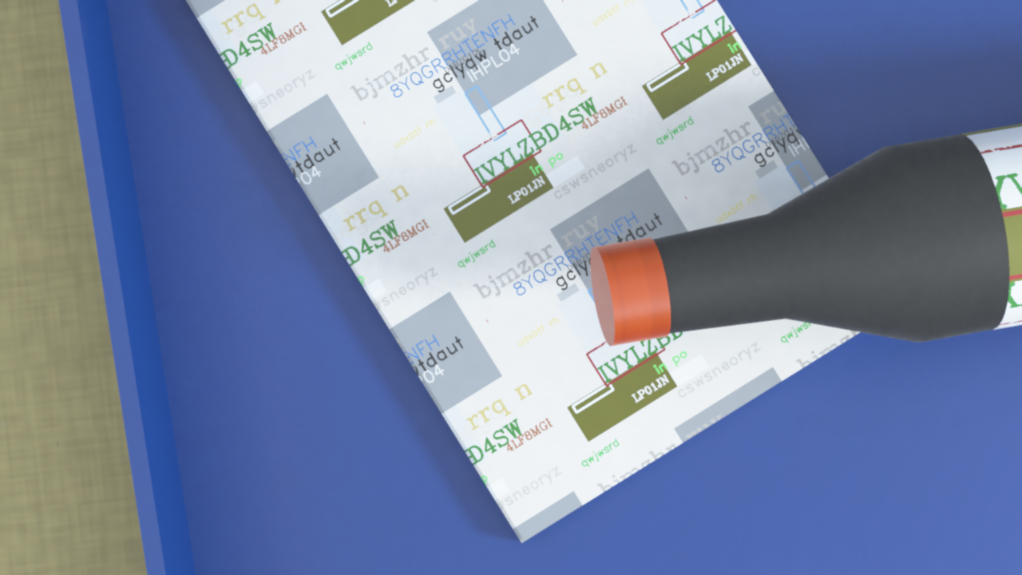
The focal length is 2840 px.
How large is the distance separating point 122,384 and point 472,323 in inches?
4.70

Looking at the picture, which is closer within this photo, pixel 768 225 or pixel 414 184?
pixel 768 225

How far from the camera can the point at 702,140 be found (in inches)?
35.20

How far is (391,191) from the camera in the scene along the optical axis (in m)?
0.894

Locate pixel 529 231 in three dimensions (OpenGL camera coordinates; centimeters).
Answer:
(0.6, 1.7, -89.3)

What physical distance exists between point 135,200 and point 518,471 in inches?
5.86

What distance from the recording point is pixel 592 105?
2.936 feet

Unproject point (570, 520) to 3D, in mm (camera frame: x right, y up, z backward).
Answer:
(19, -74, -900)

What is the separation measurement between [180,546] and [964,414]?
251 mm

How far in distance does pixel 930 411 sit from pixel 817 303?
0.084m

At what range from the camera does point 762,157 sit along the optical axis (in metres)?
0.894

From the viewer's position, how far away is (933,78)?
90.8cm

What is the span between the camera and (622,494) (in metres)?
0.900

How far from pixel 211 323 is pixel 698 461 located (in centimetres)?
16.1

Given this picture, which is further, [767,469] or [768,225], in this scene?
[767,469]

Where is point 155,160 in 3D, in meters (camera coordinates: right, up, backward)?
(-0.114, 0.041, -0.907)

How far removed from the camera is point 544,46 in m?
0.896

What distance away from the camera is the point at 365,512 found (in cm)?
90.0

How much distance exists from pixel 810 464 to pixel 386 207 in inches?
6.19

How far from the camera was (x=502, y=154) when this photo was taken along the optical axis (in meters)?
0.894
